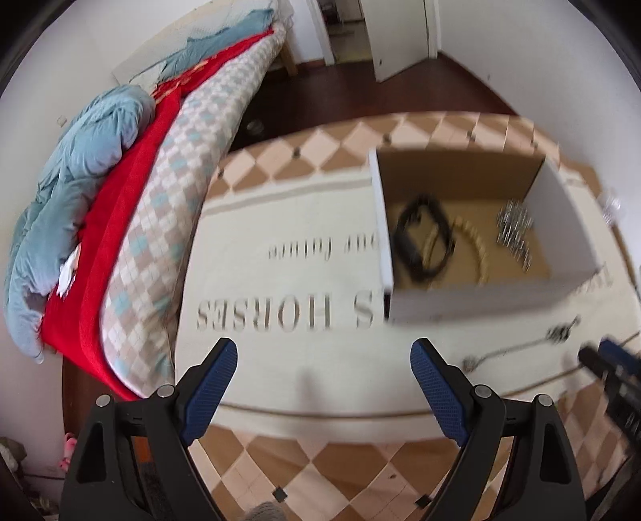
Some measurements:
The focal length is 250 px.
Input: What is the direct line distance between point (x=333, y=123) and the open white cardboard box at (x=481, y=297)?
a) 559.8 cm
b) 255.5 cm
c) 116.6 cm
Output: c
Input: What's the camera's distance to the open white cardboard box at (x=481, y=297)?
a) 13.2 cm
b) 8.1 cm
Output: a
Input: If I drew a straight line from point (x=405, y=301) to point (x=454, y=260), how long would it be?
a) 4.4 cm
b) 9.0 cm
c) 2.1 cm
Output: b
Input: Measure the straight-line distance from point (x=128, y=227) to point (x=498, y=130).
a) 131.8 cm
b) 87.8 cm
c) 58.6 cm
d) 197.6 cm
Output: c
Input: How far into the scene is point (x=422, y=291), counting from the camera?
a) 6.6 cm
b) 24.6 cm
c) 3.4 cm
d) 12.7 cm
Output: d
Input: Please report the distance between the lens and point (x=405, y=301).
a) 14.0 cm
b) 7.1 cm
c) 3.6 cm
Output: a
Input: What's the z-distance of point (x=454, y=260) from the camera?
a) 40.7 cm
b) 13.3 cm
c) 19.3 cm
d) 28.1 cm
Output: c
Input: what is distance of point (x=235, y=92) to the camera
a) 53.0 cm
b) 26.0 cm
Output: a
